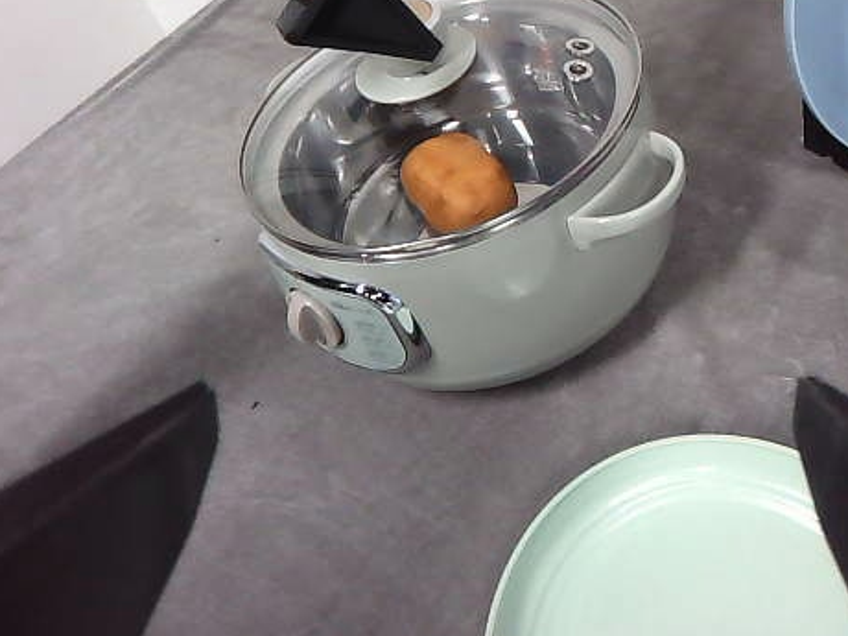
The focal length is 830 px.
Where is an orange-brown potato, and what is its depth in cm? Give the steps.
Pixel: (450, 177)
Opposite edges: (413, 202), (497, 160)
Apparent size = sqrt((497 - 413)^2 + (202 - 160)^2) = 94 px
Real size ≈ 6.0 cm
Distance = focal length * real size / apparent size = 830 * 6.0 / 94 = 53.0 cm
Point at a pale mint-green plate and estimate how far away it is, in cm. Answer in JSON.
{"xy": [684, 546], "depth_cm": 39.6}
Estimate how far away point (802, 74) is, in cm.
46.9
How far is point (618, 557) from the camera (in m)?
0.40
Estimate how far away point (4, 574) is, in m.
0.08
